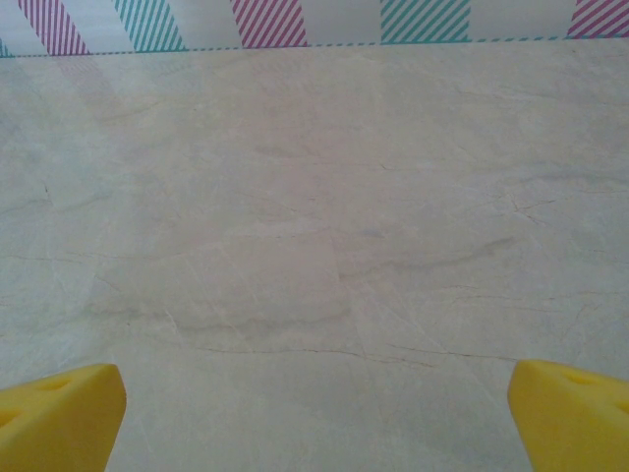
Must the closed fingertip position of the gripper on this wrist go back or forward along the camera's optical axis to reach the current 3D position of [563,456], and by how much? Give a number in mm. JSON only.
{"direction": "back", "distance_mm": 18}

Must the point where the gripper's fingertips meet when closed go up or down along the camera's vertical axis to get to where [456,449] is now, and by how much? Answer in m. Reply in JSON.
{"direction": "down", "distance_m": 0.044}

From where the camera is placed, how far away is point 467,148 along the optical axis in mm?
257

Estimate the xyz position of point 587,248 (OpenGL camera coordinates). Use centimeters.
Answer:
(13.8, -0.5, -19.0)

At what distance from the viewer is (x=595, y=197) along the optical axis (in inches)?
8.30

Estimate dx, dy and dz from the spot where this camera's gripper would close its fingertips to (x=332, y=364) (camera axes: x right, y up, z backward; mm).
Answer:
(9, -22, -82)

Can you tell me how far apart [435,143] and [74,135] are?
0.338 meters

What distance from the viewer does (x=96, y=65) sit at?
49.6 cm

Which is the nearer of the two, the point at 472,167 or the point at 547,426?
the point at 547,426

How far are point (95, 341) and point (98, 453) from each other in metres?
0.140

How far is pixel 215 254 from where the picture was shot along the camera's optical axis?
0.234 meters

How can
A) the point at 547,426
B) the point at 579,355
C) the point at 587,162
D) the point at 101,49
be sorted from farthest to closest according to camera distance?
the point at 101,49, the point at 587,162, the point at 579,355, the point at 547,426

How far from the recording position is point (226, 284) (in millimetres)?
216

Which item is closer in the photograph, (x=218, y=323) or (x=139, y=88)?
(x=218, y=323)

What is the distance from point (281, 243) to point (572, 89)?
0.797 ft

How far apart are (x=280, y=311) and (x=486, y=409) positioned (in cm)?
10.2

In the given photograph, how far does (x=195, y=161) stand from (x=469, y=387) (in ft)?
0.810

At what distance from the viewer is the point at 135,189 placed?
0.969 feet

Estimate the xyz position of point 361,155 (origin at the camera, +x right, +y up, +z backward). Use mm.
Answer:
(36, 57, -272)

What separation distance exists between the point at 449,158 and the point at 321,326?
144 mm

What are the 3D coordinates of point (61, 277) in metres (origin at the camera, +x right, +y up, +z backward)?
(-0.158, -0.026, -0.244)

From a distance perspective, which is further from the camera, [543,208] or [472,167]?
[472,167]

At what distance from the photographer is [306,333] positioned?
18.7 centimetres

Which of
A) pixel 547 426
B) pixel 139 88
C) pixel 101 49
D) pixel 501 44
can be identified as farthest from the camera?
pixel 101 49

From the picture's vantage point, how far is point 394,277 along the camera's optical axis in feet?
0.653

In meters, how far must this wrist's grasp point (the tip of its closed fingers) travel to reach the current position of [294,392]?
0.083

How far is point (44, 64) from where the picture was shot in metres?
0.535
